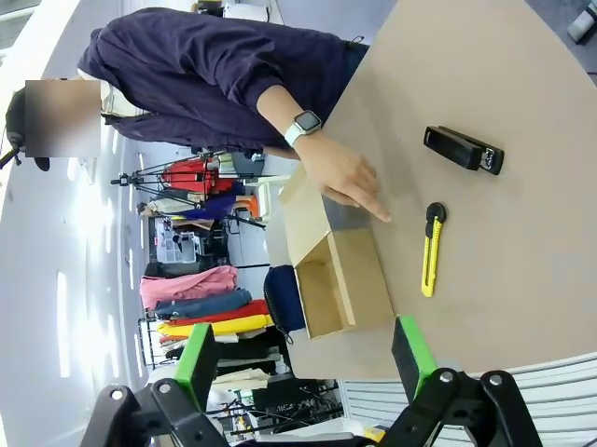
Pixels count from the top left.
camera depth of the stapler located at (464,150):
363 mm
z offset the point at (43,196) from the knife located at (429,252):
2178 mm
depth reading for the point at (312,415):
3139 mm
